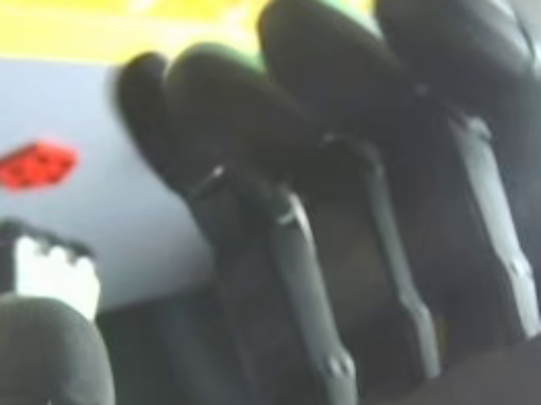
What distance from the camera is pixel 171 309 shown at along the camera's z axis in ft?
2.422

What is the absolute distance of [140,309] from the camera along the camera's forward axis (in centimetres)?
73.3

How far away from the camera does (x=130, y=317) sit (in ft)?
2.382

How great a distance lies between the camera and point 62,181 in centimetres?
46.1

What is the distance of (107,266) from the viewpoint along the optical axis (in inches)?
24.49

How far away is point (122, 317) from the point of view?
28.53 inches

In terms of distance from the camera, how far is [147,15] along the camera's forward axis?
249 mm

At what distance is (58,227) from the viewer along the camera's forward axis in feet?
1.692
